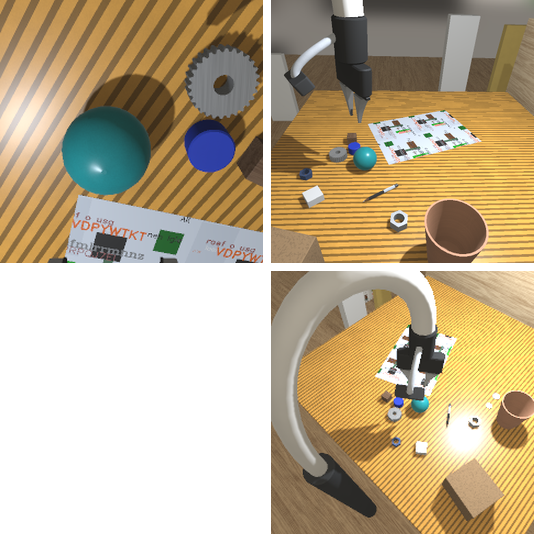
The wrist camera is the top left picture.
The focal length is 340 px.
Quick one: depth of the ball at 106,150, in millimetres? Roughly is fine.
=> 194
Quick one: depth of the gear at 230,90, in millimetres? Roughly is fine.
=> 222
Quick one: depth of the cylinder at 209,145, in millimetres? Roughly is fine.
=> 230
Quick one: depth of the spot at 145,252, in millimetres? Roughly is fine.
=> 292
